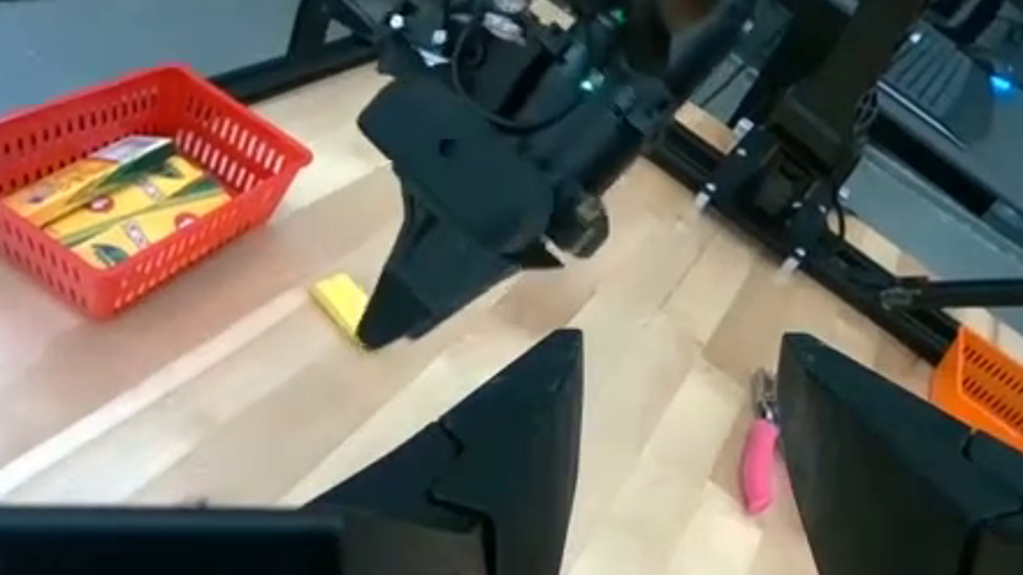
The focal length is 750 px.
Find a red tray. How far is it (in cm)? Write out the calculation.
Position in the image: (207, 235)
Edge pixels: (77, 91), (187, 268)
Size in the image = √((187 - 77)² + (268 - 91)²) = 208 px
Real size ≈ 12.0 cm
Distance = focal length × real size / size in the image = 750 × 12.0 / 208 = 43.3 cm
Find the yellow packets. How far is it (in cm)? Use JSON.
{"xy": [98, 188], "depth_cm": 41.4}
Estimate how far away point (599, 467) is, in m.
0.475
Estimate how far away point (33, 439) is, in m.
0.340
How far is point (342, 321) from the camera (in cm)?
46.2
